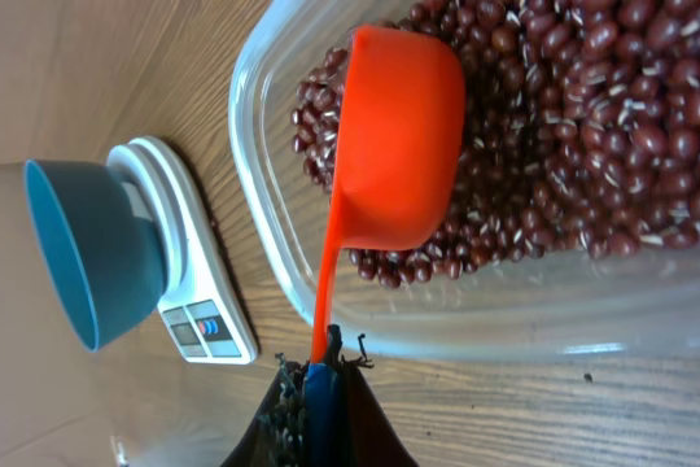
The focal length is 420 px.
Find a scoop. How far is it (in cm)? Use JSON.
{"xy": [402, 117], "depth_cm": 10.3}
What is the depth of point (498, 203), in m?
0.141
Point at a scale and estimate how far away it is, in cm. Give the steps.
Location: (200, 309)
Endpoints: (134, 138), (221, 364)
Apparent span = √((221 − 134)² + (364 − 138)²) = 242 px
Real span ≈ 21.5 cm
Distance from the camera = focal length × real span ÷ apparent span = 420 × 21.5 ÷ 242 = 37.3 cm
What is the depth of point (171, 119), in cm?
36.5
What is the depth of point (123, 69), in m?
0.415
